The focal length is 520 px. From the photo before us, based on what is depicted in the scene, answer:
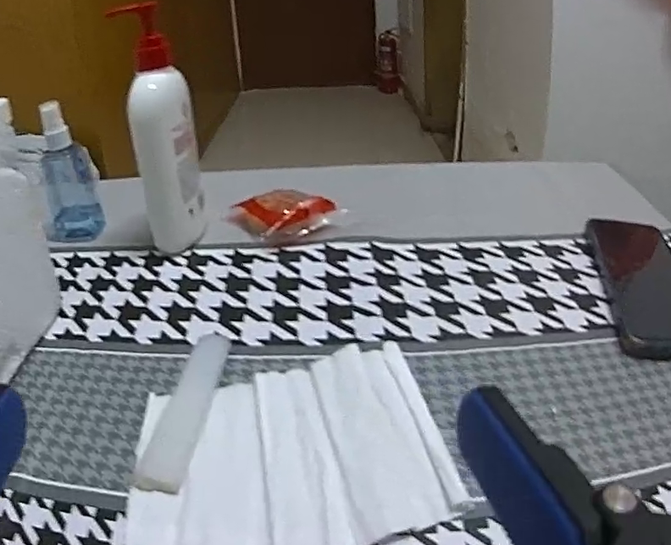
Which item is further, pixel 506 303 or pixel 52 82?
pixel 52 82

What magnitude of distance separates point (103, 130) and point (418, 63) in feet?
6.78

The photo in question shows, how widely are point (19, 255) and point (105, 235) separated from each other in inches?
6.05

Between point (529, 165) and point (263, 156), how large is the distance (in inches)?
87.56

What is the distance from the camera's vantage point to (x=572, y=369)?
293mm

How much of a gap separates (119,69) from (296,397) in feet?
5.22

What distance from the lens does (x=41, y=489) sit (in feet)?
0.71

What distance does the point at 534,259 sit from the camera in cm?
39.4

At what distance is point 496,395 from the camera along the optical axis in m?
0.11

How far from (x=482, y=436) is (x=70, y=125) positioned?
1.56 m

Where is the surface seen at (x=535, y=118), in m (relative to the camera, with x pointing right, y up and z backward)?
(0.578, 0.418, -1.350)

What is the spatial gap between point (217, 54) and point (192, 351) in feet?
10.05

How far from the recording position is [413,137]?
9.222 ft

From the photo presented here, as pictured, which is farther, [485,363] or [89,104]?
[89,104]

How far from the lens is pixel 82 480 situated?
22.7cm

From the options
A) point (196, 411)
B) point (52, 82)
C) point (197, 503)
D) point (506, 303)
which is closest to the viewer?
point (197, 503)

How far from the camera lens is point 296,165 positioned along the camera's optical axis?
2.52 meters

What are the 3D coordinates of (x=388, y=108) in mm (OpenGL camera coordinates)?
(370, 1058, -3286)

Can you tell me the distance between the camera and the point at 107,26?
1.40m

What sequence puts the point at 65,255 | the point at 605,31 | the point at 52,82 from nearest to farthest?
the point at 65,255 → the point at 605,31 → the point at 52,82

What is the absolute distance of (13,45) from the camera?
1.20 m

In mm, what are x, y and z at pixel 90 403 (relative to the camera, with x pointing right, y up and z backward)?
(-139, -79, -271)

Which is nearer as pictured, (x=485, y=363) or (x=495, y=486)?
(x=495, y=486)
